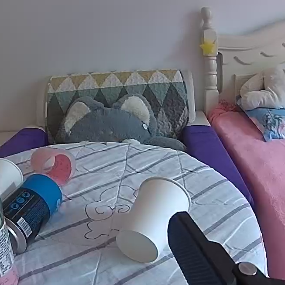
What's the distance from my viewpoint to the pink cup at pixel x=53, y=164? Use metres. Tell me briefly. 0.45 meters.
camera to the blue can at pixel x=32, y=205 distance pls
Use metres. Tell me briefly. Close to 0.31 meters.
Camera-to-spot at pixel x=198, y=241 range? Use metres. Tell me briefly. Looks like 0.09 meters.
